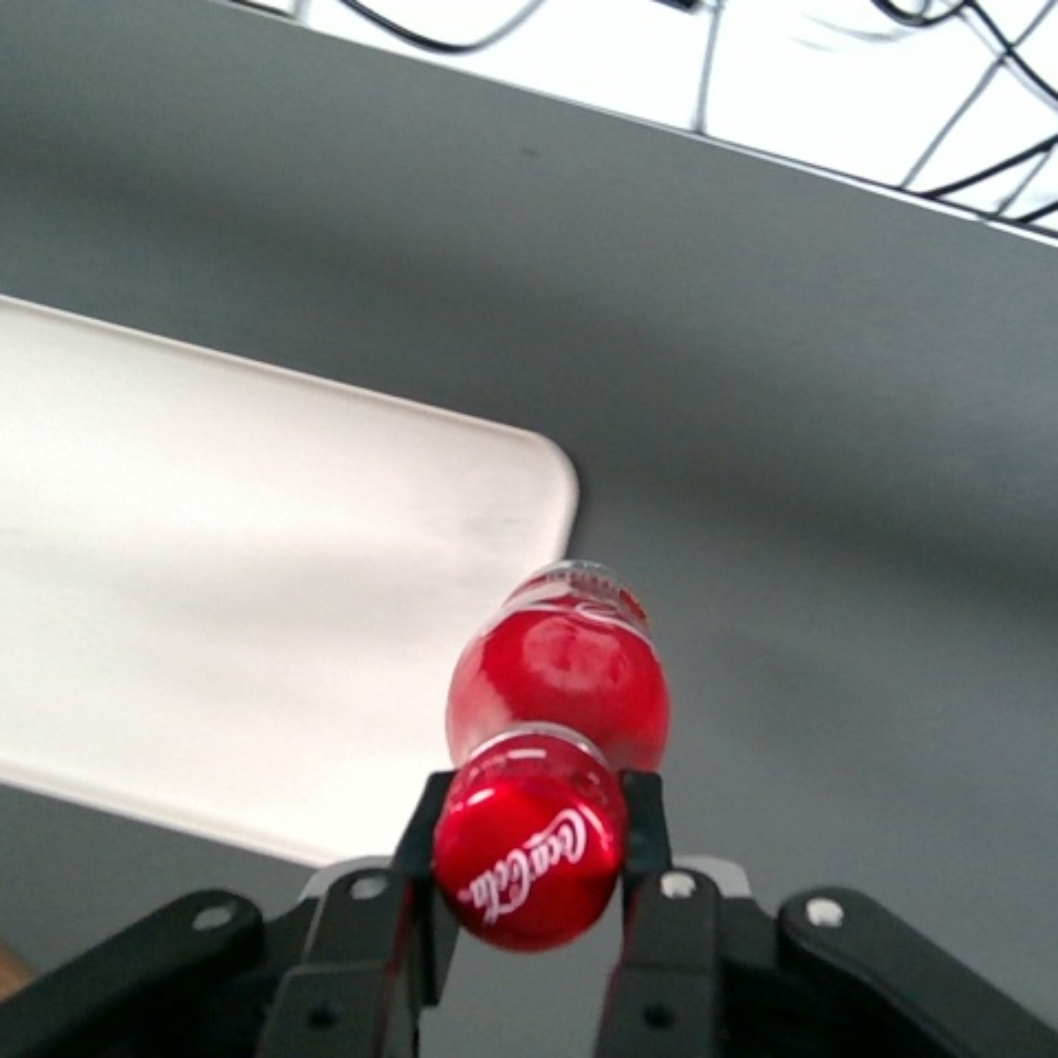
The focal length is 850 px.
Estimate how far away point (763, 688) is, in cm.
48.1
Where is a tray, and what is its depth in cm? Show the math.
Position in the image: (179, 574)
Endpoints: (138, 817), (255, 364)
Size in the image = √((255 - 138)² + (817 - 364)²) = 468 px
True size ≈ 26.8 cm
Distance = focal length × true size / size in the image = 850 × 26.8 / 468 = 48.7 cm
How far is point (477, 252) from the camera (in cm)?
47.5
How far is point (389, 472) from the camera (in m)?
0.479
